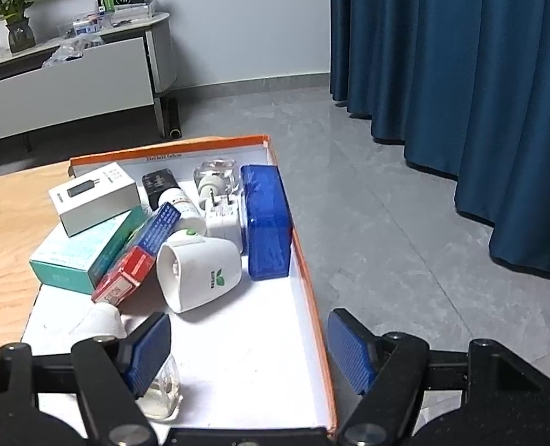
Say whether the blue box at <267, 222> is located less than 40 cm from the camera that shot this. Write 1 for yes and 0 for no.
1
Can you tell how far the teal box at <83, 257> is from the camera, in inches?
11 in
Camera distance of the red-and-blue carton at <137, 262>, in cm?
26 cm
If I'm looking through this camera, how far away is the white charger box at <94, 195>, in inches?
12 in
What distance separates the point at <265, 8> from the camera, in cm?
155 cm
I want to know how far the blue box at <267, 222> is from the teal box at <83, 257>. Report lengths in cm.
15 cm
